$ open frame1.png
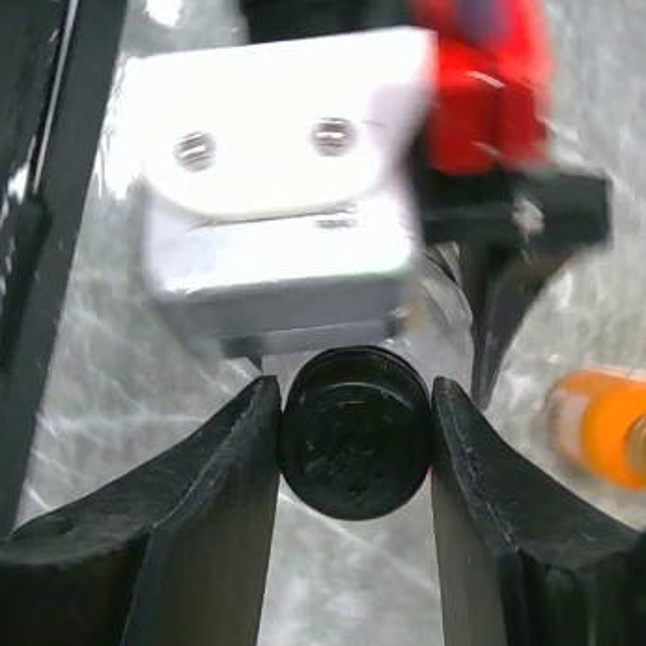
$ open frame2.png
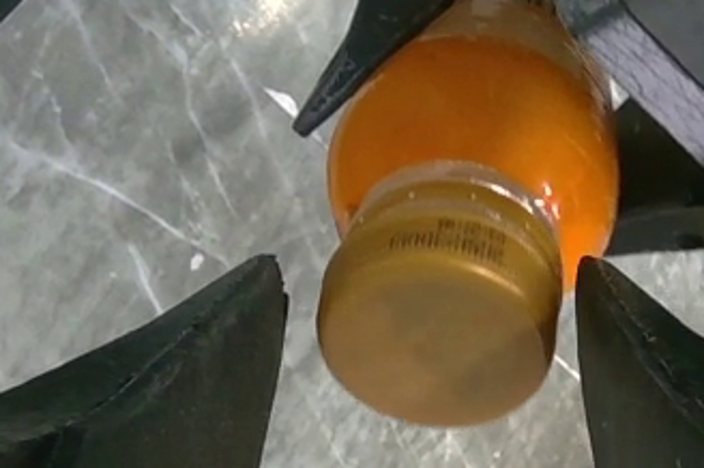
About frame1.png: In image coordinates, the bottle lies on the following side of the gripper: right.
